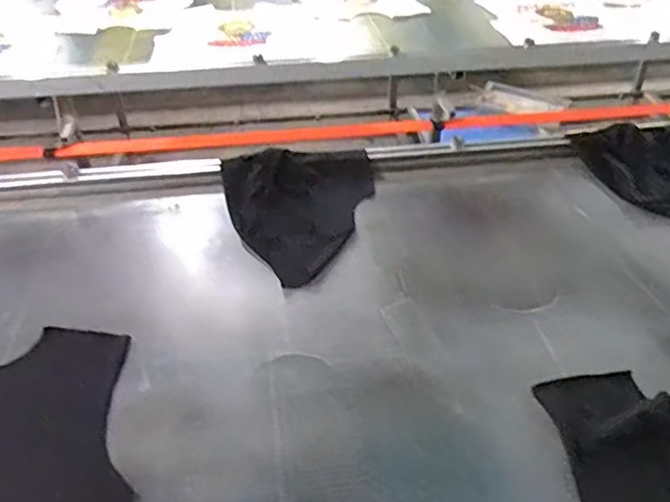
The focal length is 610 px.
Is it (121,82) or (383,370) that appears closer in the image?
(383,370)

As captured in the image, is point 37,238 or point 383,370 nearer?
point 383,370

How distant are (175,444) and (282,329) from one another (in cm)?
28.9

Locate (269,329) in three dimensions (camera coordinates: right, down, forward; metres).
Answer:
(-0.122, 0.147, 1.136)

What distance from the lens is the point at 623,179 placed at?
1.538 metres

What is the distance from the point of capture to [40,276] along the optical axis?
124.2cm

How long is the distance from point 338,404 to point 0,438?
53.5 centimetres

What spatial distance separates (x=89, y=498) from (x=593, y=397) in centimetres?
79.9

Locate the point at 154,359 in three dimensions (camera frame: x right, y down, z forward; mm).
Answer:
(-318, 192, 1071)

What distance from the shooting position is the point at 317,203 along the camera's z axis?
4.686ft

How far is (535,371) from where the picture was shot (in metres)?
1.029

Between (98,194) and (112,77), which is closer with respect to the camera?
(98,194)

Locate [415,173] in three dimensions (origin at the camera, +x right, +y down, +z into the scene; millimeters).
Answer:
(209, -201, 1582)

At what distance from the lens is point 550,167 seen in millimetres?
1582

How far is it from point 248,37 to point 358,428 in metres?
1.928

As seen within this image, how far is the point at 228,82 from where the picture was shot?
85.64 inches

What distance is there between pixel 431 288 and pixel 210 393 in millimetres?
478

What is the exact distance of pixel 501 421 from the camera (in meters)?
0.949

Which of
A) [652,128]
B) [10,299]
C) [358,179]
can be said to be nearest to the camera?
[10,299]

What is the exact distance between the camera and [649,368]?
103.1 cm

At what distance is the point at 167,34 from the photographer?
2.199 m

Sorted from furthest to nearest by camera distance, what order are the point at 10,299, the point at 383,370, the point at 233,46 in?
the point at 233,46, the point at 10,299, the point at 383,370

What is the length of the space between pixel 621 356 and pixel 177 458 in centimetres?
75.8
